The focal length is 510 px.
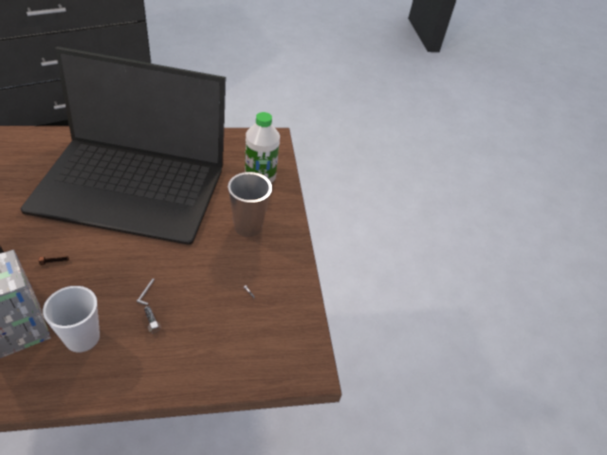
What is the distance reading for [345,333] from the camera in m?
1.576

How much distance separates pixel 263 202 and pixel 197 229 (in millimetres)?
140

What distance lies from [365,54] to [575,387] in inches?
76.16

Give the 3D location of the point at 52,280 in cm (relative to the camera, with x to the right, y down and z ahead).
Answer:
(-40.0, 8.4, 82.0)

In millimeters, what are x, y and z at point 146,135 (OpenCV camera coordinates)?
(-306, -180, 1004)

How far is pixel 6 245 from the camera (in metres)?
0.857

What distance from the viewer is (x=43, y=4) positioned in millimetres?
1560

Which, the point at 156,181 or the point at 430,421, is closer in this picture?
the point at 156,181

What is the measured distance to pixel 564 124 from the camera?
2.515 meters

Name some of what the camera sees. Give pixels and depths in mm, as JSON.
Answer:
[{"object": "bottle", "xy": [262, 147], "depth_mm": 954}, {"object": "cup", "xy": [71, 313], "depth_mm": 746}, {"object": "bolt", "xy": [152, 320], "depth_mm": 776}]

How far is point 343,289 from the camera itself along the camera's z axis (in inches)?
66.44

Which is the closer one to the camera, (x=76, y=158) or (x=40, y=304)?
(x=40, y=304)

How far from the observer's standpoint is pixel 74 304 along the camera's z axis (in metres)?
0.740

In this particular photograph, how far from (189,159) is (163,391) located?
48.0cm

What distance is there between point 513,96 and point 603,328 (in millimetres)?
1387

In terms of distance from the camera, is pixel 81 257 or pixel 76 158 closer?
pixel 81 257

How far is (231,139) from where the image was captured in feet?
3.643

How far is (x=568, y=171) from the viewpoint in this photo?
226.1 cm
